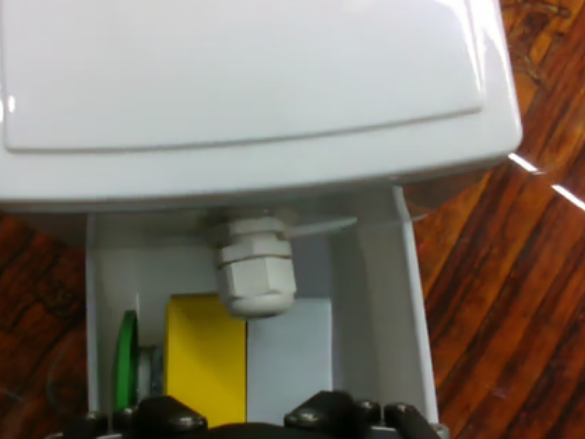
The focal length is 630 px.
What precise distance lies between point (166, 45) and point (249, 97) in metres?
0.030

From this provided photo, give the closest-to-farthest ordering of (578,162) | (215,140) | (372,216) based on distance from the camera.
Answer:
(215,140), (372,216), (578,162)

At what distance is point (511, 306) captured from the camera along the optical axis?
385 mm

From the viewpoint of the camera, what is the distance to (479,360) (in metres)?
0.378

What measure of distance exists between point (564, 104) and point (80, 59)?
1.064 ft

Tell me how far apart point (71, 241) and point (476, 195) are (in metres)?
0.250

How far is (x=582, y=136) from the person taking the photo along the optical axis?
0.408 m

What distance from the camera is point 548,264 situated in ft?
1.283

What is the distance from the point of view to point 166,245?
0.872 ft

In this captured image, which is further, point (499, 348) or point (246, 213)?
point (499, 348)

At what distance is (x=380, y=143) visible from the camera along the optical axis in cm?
19.3

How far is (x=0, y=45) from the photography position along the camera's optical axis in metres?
0.190

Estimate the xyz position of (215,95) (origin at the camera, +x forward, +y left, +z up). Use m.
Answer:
(0.190, 0.023, 0.037)

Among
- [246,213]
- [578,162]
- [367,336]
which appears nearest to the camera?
[246,213]

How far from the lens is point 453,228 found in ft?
1.284

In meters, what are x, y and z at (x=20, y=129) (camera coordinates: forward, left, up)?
(0.184, 0.081, 0.027)

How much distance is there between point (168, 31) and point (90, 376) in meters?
0.156

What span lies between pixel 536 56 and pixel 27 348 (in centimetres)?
36.3

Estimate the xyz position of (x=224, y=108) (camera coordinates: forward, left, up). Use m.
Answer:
(0.190, 0.021, 0.033)

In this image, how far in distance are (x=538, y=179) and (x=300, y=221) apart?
22.1cm

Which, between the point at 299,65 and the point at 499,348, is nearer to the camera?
the point at 299,65

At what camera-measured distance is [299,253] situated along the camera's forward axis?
37.9cm
